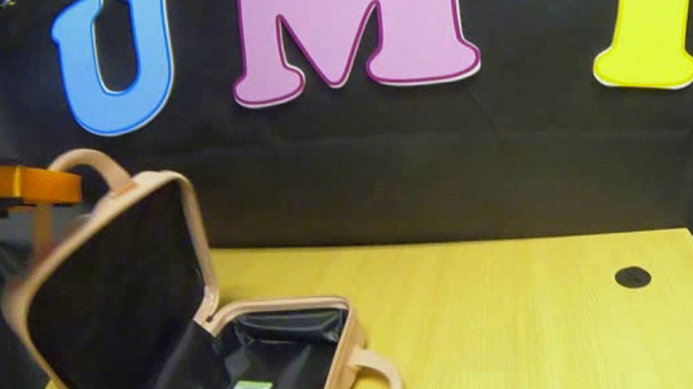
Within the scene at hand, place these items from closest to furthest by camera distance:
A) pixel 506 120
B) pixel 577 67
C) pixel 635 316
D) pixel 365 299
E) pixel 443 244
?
pixel 635 316
pixel 577 67
pixel 506 120
pixel 365 299
pixel 443 244

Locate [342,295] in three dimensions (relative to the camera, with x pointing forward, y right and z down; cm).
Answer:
(68.1, -1.3, 17.7)

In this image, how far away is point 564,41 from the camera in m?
0.48

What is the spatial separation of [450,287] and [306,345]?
0.781 ft

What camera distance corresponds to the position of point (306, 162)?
691 mm

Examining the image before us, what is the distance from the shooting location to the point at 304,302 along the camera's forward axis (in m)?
0.57

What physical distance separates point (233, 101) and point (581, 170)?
0.55 metres

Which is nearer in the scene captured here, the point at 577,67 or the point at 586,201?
the point at 577,67

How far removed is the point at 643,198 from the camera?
0.56m

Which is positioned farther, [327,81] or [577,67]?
[327,81]

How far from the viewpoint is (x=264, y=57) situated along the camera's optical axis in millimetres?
598

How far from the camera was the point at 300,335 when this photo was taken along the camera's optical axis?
1.852 ft

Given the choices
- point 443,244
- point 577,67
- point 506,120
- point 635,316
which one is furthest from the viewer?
point 443,244

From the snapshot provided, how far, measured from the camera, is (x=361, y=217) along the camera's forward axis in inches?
28.84

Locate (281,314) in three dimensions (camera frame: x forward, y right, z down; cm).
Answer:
(58.2, -10.0, 17.8)

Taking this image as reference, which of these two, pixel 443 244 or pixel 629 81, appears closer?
pixel 629 81

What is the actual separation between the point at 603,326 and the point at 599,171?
0.27m

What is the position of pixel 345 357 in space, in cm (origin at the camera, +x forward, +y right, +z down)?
(45.7, -1.4, 20.0)

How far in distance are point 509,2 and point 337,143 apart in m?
0.33

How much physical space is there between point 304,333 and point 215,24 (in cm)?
50.4

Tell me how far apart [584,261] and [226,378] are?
573mm

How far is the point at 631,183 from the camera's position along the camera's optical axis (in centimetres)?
55.9

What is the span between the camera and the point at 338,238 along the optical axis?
2.559ft
